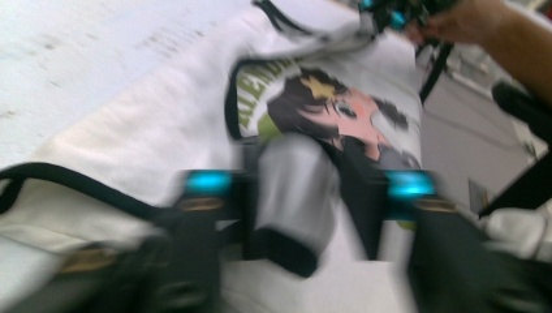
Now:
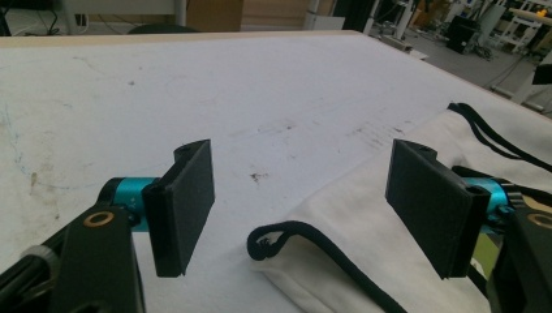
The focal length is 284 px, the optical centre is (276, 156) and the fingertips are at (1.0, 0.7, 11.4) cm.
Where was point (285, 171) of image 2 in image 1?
[42, 103]
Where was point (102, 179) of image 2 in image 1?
out of view
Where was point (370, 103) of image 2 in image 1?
[170, 5]
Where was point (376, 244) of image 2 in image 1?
[154, 160]
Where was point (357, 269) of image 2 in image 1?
[119, 194]
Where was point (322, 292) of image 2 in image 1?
[80, 229]
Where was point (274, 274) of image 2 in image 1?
[14, 231]
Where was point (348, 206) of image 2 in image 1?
[115, 130]
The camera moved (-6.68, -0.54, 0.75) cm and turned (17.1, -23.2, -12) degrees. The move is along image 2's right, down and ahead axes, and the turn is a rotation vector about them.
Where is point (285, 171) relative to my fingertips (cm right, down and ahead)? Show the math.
Match in image 1: (42, 103)
Lens distortion: small
Corrected for the turn = (42, 103) rotated by (-17.1, 23.2, 12) degrees = (200, 164)
Parallax in x = 200 − 285 = -85 px
Pixels from centre = 200 − 276 = -76 px
Depth = (focal length × move right − pixels from centre × move ahead) / parallax = (284 × (-6.68) − (-76) × 0.75) / (-85) = (-1897.12 − (-57)) / (-85) = -1840.12 / (-85) = 21.6 cm
Right of the camera = (x − centre x) × depth / focal length = (285 − 276) × 21.6 / 284 = 0.7 cm
Down from the camera = (y − centre y) × depth / focal length = (171 − 156) × 21.6 / 284 = 1.1 cm
Offset = (right, down, depth) − fingertips = (0.7, 1.1, 21.6) − (1.0, 0.7, 11.4) = (-0.3, 0.4, 10.2) cm
Between the fingers? no
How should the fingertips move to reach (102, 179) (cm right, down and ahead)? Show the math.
Match in image 1: out of view, so can't triangulate
Depth by eye ≈ 16.8 cm
Right of the camera = (x − centre x) × depth / focal length = (102 − 276) × 16.8 / 284 = -10.3 cm
Down from the camera = (y − centre y) × depth / focal length = (179 − 156) × 16.8 / 284 = 1.4 cm
Offset = (right, down, depth) − fingertips = (-10.3, 1.4, 16.8) − (1.0, 0.7, 11.4) = (-11.3, 0.7, 5.4) cm
Between the fingers? no
